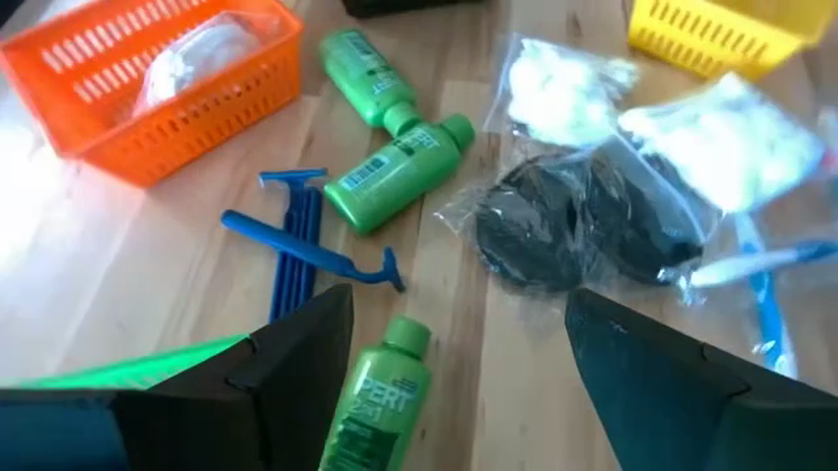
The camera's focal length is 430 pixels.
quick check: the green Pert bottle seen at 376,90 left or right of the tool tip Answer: left
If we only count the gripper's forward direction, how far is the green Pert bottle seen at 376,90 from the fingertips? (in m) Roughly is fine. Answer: 0.20m
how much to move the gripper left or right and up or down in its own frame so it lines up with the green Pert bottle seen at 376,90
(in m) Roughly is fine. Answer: left 0.04m, up 0.05m
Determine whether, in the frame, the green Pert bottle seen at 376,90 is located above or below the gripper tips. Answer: above
